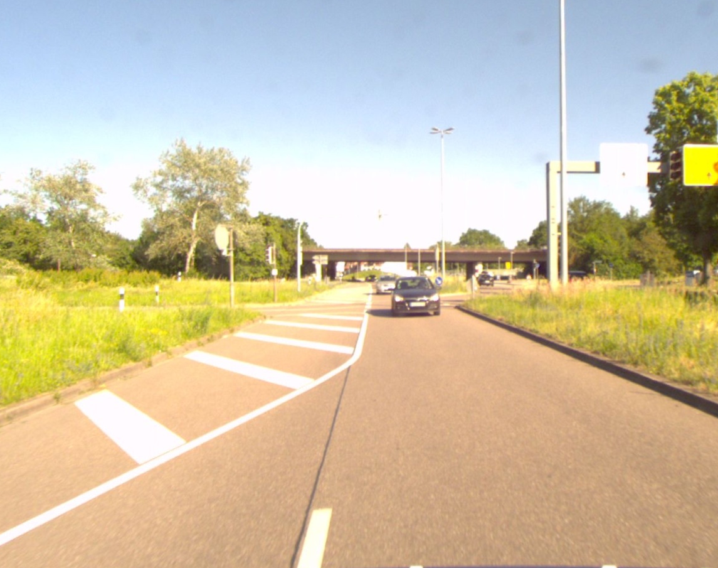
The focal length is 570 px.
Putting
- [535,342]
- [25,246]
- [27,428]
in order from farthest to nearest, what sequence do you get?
1. [25,246]
2. [535,342]
3. [27,428]

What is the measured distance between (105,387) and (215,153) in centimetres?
5777

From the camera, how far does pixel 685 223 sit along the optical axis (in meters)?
39.3

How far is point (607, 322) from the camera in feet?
40.3

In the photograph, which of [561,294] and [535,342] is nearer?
[535,342]

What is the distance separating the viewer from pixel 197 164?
61.0m

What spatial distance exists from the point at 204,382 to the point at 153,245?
200 feet

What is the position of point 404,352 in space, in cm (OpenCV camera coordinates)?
(102, 144, 1195)

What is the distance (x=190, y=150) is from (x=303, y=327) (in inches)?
1875

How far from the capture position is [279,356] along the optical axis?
40.1 feet

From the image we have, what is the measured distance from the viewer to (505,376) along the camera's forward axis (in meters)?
8.70

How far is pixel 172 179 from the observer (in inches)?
2916

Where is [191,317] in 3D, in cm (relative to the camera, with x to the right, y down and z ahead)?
(-442, 91, 1600)

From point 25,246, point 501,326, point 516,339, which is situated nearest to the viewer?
point 516,339

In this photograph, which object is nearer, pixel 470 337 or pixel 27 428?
pixel 27 428

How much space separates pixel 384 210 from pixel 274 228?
43.6 meters

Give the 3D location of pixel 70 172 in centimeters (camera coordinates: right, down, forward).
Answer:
(-2639, -1026, 5613)

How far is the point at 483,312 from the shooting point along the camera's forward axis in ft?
62.2

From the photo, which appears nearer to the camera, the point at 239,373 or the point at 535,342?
the point at 239,373

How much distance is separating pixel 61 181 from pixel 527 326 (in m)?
54.1

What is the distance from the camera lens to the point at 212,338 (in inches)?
581

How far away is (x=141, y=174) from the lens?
230 ft

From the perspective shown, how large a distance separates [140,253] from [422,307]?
64649 mm
